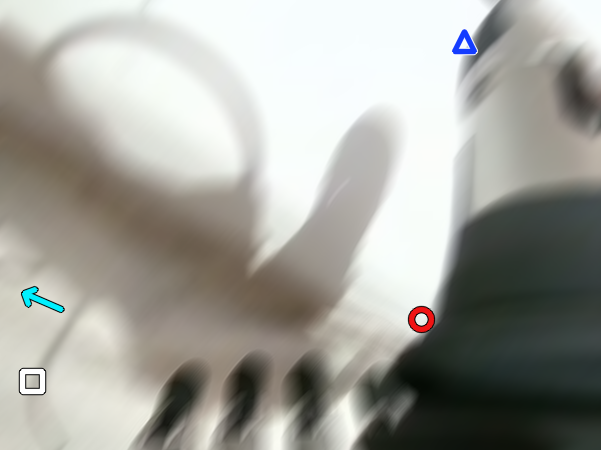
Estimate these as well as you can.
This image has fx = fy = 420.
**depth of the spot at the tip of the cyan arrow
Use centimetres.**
21.9

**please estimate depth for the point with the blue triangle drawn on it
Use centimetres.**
19.5

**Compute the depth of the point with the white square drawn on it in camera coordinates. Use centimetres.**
21.7

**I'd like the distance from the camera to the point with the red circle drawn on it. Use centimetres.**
17.9

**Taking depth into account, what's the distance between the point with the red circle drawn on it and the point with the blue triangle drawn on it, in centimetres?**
11.8

